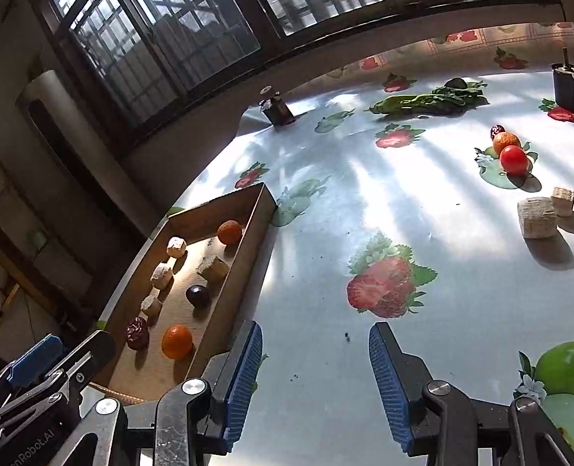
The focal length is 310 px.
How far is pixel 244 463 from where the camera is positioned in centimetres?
17.1

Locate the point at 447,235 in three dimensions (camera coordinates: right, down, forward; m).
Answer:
(0.137, 0.001, 0.234)

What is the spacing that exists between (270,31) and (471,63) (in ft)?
3.658

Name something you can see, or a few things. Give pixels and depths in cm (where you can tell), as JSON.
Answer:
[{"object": "dark pot", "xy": [570, 86]}, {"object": "tomato", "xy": [514, 158], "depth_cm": 22.6}, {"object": "shallow cardboard box", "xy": [262, 216], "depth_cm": 37.3}, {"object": "small dark jar", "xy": [277, 107], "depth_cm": 68.4}, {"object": "dark date", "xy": [498, 129], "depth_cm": 27.3}, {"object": "table", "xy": [416, 185], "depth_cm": 30.2}]

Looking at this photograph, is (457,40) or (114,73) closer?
(457,40)

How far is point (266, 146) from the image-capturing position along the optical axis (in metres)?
0.631

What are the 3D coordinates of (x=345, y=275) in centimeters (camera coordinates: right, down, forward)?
(5.1, 3.7, 26.1)

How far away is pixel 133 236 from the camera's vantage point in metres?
1.882

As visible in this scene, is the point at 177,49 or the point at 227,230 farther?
the point at 177,49

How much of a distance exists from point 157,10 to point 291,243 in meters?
1.760

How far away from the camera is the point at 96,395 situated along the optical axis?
0.301 m

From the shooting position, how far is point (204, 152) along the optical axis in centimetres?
171.8

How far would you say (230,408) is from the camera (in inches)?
2.85

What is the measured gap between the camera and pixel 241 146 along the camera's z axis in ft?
2.294

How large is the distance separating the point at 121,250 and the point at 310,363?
81.14 inches

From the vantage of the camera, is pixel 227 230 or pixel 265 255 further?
pixel 227 230

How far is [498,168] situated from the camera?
258mm

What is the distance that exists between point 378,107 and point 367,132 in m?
0.053
